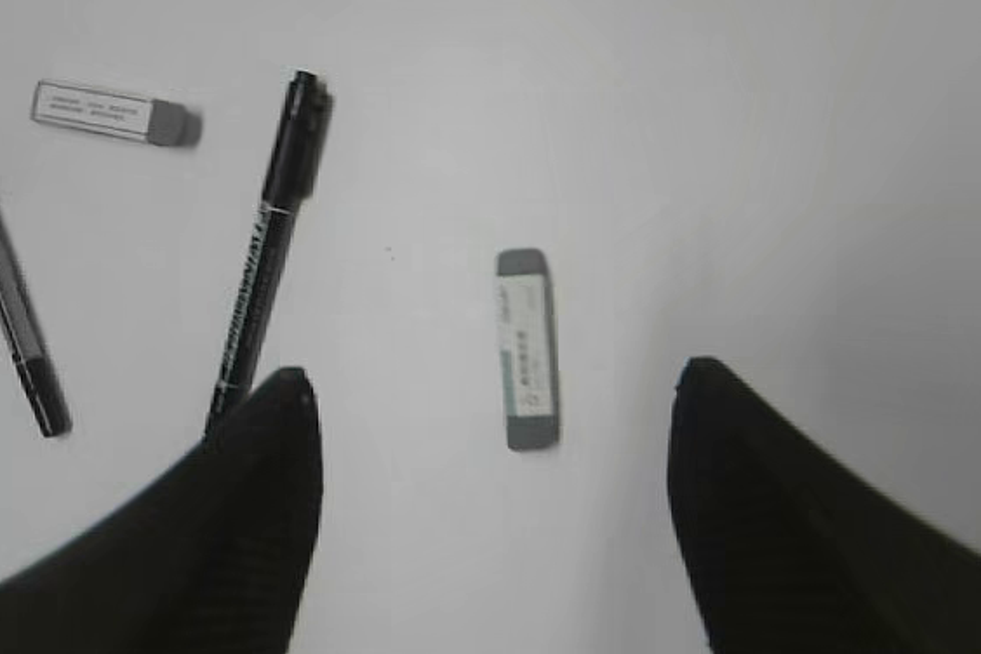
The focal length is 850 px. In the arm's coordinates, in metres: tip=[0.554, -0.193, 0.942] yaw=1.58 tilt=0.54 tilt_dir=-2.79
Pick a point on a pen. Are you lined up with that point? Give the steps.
Pen: at (266, 246)
Spot straight below the gripper: (583, 371)
Offset right in the picture ≈ -0.107 m
Offset up in the picture ≈ 0.042 m
Picture right, in the arm's axes = (cos(yaw), sin(yaw)) = (cos(1.58), sin(1.58)) = (-0.009, 1.000)
Picture up, in the arm's axes = (-sin(yaw), cos(yaw)) = (-1.000, -0.009)
Move = offset right × picture right + offset up × picture up = -0.107 × (-0.009, 1.000) + 0.042 × (-1.000, -0.009) = (-0.041, -0.107) m
New position = tip + move = (0.554, -0.193) + (-0.041, -0.107) = (0.513, -0.300) m
Length of the move = √((-0.041)² + (-0.107)²) = 0.115 m
Lined up (within 0.02 m)? 0.115 ≥ 0.02, so no
